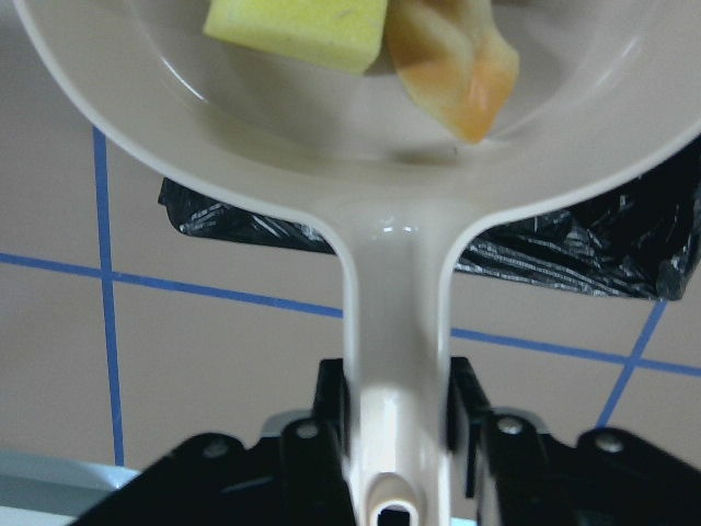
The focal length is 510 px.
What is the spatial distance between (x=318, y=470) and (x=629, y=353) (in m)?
0.509

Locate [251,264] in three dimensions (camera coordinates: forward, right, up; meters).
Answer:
(0.490, -0.103, -0.002)

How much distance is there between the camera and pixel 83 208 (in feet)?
1.529

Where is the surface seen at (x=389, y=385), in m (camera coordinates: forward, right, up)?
(0.144, 0.008, -0.035)

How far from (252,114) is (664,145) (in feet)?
0.446

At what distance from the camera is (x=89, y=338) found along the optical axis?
535mm

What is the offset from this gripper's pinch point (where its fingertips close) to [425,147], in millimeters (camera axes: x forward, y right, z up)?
(33, 13, 82)

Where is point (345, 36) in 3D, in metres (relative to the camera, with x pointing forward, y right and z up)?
(0.173, -0.005, 0.076)

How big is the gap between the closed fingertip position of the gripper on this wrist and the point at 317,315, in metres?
0.357

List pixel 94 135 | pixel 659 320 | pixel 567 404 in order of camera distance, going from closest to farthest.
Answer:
pixel 94 135 < pixel 659 320 < pixel 567 404

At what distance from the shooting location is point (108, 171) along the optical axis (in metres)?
0.450

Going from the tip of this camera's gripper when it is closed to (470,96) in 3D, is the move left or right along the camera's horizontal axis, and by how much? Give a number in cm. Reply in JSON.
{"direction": "right", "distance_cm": 2.8}

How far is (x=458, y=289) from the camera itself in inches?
19.51

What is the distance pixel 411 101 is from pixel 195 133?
0.255 feet

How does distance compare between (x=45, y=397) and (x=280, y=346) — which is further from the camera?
(x=45, y=397)

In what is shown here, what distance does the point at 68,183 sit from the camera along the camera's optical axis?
455 mm

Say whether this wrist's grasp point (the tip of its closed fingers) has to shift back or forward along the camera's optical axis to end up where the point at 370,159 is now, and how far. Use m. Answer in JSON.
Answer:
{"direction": "forward", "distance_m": 0.034}

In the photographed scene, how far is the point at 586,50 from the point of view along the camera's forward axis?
0.183m

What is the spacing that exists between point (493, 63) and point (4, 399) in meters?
0.644

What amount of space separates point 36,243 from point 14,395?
0.208m

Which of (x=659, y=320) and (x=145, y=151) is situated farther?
(x=659, y=320)

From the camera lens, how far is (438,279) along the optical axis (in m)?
0.144

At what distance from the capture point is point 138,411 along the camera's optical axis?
0.578 meters

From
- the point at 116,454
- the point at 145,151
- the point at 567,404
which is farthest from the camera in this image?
the point at 116,454

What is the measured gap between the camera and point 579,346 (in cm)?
51.3

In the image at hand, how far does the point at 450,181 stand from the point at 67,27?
12.8 cm

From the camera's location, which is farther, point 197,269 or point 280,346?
point 280,346
